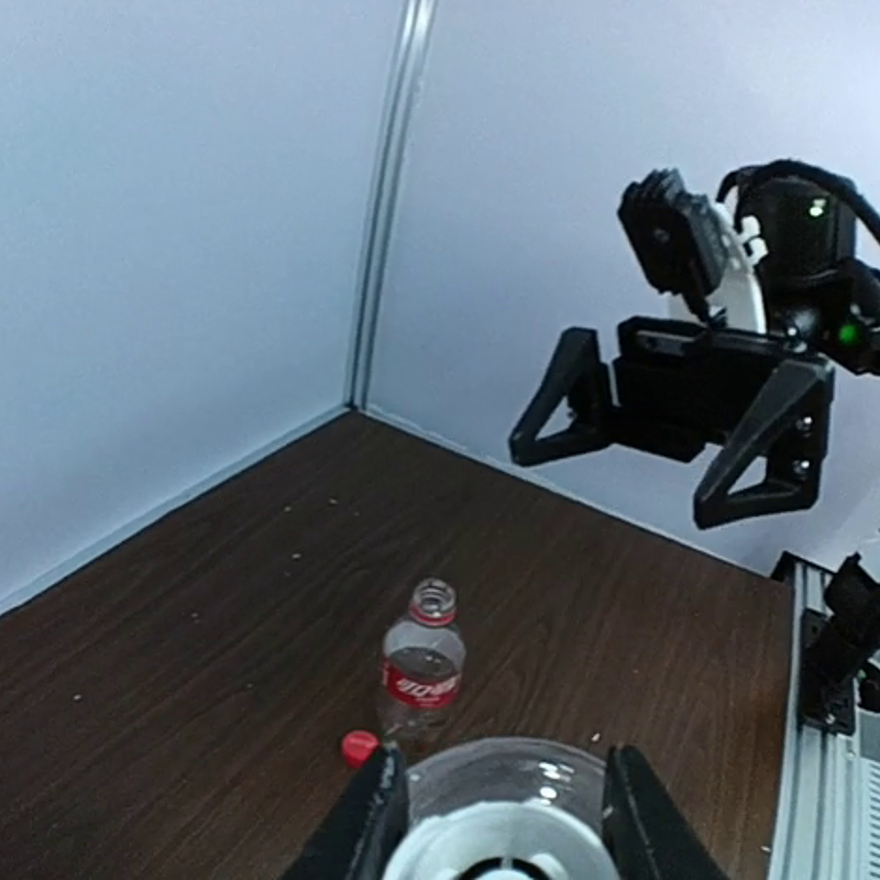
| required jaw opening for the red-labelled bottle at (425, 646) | 5.5 centimeters |
